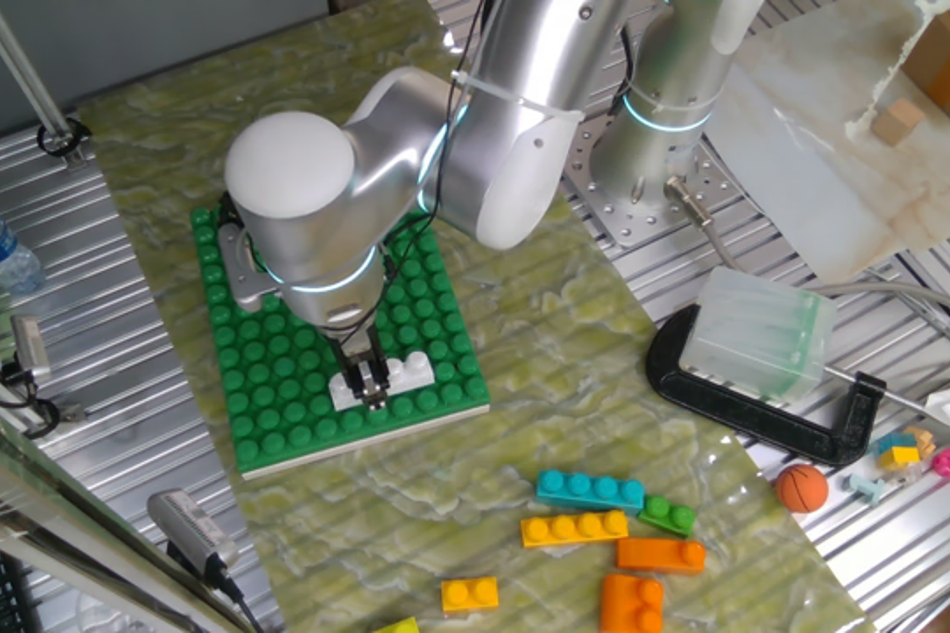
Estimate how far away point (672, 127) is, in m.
1.075
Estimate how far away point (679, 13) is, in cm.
93.2
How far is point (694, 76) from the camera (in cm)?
99.4
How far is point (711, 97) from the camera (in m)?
1.044
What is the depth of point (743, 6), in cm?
88.0
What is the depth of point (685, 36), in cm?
95.2
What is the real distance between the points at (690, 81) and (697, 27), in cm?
8.3
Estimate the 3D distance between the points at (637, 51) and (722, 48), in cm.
12.0
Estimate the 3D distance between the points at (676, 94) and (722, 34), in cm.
10.9
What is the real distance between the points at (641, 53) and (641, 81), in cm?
3.5
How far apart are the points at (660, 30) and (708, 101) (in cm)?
12.0
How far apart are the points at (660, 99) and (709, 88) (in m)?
0.061
